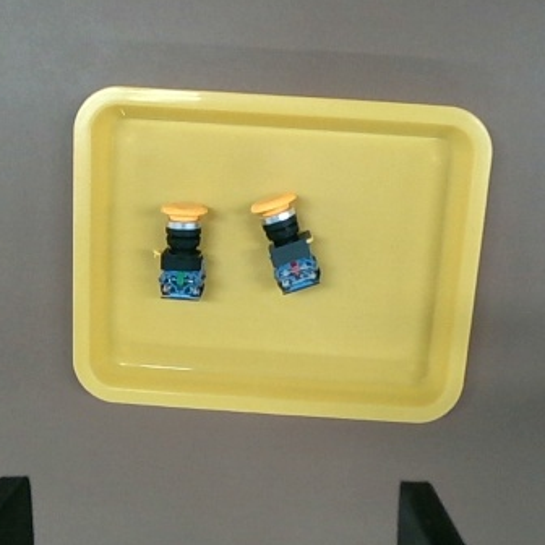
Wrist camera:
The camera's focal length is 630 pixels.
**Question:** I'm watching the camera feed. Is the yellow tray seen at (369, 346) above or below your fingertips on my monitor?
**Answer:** above

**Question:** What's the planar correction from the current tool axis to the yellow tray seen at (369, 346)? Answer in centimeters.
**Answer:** 10.7cm to the right; 5.4cm down

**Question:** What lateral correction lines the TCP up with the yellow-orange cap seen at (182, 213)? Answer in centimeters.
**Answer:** 5.1cm to the left

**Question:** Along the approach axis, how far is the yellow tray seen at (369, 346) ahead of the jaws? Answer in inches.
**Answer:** 15.2in

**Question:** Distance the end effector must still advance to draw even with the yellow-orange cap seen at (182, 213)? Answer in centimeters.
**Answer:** 35.4cm

